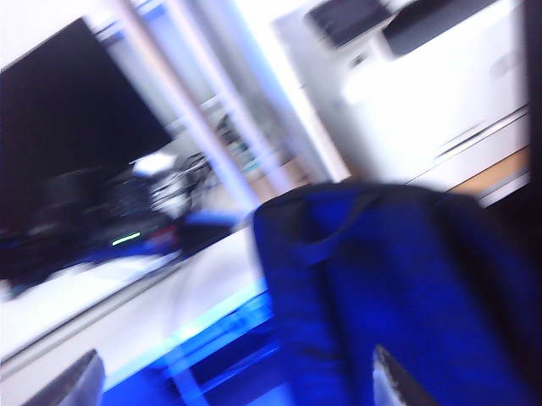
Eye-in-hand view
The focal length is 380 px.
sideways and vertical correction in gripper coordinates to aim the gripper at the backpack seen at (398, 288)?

Go 128 millimetres to the right and 197 millimetres down.

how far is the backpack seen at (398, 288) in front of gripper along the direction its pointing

Around 227 millimetres to go.

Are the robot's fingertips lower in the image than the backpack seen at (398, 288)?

Yes.

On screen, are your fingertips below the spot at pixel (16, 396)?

No.

